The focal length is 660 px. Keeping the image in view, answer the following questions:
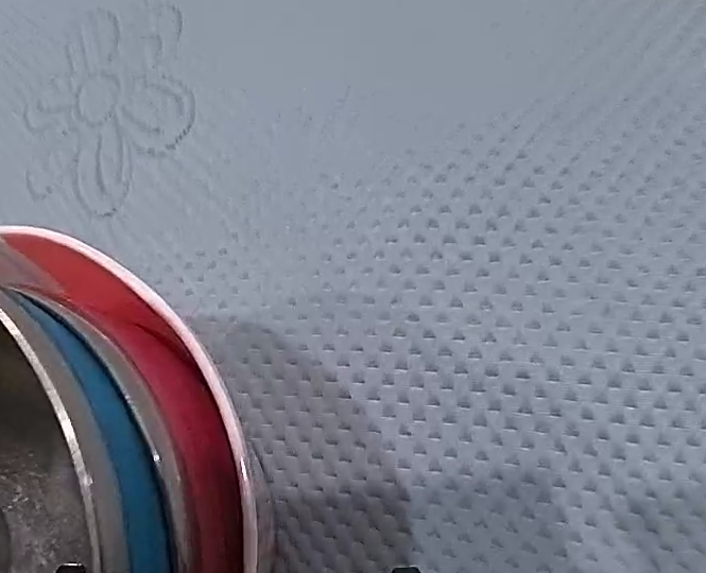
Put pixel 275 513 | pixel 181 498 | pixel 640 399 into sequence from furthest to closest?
pixel 275 513 > pixel 640 399 > pixel 181 498

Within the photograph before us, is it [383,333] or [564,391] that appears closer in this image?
[564,391]

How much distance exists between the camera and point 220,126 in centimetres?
22.4

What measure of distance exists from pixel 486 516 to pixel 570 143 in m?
0.104

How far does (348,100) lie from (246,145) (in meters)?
0.038

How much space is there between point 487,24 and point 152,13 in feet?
0.467

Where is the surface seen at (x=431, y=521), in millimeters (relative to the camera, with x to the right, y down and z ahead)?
(21, 59, 158)

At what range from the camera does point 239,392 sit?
0.191m

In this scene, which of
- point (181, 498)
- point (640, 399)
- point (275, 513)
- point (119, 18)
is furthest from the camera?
point (119, 18)

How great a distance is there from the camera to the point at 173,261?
214 millimetres

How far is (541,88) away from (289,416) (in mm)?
123

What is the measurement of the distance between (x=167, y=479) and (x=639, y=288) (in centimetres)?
12.4

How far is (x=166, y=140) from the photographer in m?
0.231

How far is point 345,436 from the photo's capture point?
17.5cm

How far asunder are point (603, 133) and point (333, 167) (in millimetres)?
82

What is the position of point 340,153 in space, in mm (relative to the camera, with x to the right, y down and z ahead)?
(-3, -42, 202)

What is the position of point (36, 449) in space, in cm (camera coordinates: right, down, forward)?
(-7.1, 3.5, 13.1)

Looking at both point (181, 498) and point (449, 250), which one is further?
point (449, 250)

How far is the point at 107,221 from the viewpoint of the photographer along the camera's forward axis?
0.758 ft

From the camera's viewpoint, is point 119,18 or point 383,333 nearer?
point 383,333

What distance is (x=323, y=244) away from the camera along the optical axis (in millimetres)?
195

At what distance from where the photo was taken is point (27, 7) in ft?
0.974

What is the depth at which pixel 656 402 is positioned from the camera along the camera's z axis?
14.8 cm
